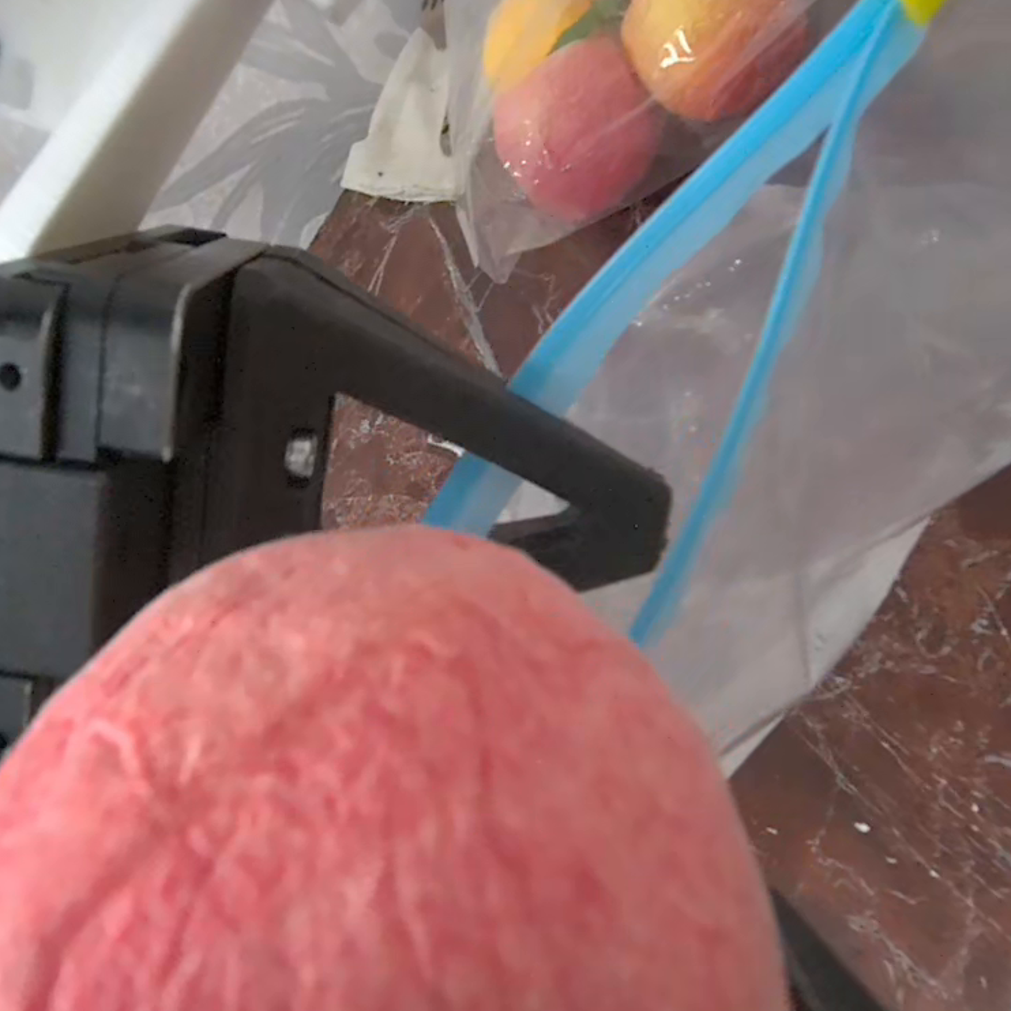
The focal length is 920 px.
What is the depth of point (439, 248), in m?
0.560
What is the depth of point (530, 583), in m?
0.077
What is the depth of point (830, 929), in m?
0.255
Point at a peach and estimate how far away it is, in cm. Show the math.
Location: (578, 130)
Opposite edges: (540, 65), (617, 205)
Apparent span = √((617 − 540)² + (205 − 65)²) = 160 px
Real span ≈ 6.8 cm
Depth = focal length × real span ÷ apparent span = 920 × 6.8 ÷ 160 = 39.1 cm
